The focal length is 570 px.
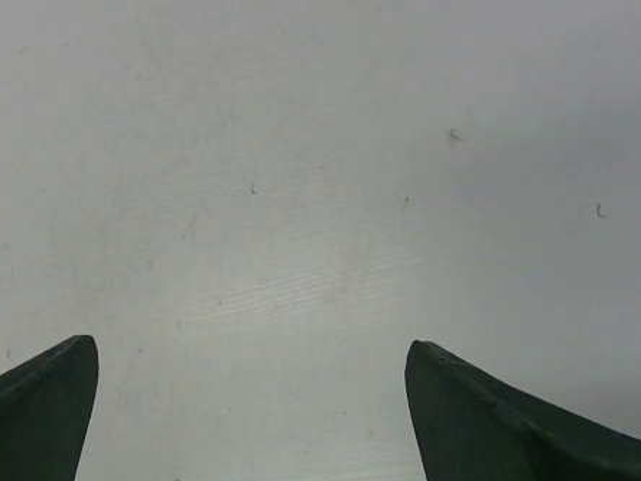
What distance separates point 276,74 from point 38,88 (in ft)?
0.735

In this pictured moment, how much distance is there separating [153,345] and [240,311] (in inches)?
3.01

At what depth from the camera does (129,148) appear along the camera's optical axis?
456 millimetres

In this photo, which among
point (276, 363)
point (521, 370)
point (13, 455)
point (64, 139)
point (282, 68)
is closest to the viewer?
point (13, 455)

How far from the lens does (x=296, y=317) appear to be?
0.400 metres

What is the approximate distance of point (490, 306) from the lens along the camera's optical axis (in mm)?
371

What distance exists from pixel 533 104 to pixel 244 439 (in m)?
0.297

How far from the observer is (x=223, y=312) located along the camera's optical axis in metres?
0.414

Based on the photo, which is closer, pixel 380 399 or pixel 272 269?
pixel 380 399

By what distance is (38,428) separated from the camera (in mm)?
101

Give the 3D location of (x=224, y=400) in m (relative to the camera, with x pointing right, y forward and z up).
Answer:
(-0.070, 0.404, -0.117)

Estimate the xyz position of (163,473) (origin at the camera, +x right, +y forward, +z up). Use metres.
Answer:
(-0.117, 0.407, -0.174)

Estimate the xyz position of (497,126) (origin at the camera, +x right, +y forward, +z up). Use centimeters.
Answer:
(11.4, 38.7, 7.4)

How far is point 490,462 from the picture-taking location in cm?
9.7

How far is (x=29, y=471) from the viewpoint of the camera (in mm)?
97

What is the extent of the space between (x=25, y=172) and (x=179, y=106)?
0.157 m

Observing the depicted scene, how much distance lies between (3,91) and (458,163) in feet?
1.324

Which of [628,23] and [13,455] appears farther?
[628,23]

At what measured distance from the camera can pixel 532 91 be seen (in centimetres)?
38.5

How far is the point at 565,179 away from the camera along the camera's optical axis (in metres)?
0.371

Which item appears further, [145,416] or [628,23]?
[145,416]

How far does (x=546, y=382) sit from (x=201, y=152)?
289 millimetres

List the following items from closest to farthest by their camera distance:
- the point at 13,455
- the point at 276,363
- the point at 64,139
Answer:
the point at 13,455, the point at 276,363, the point at 64,139
